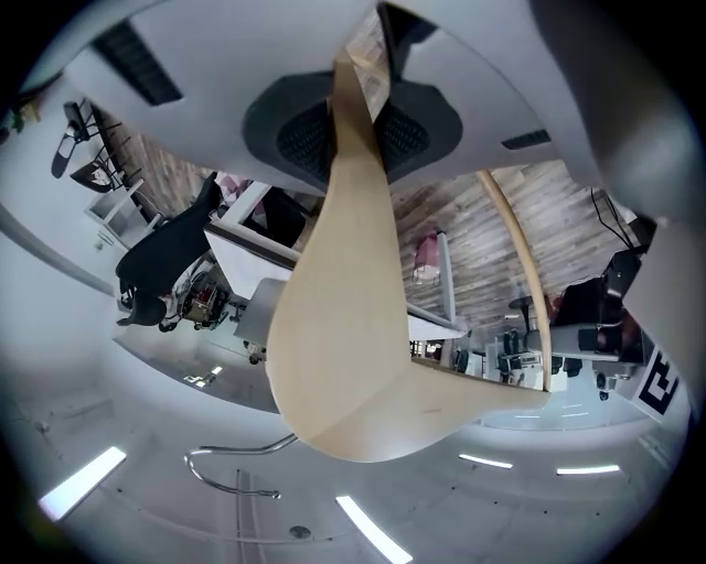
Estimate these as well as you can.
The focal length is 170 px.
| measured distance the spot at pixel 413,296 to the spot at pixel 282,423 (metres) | 3.29 |
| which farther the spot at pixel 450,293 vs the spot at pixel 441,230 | spot at pixel 441,230 |
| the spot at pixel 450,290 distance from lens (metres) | 1.00 |
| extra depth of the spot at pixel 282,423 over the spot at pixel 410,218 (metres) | 1.17 |
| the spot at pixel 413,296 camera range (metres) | 2.46 |
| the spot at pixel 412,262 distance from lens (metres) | 1.72 |
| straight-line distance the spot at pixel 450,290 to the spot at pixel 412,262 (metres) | 0.77 |
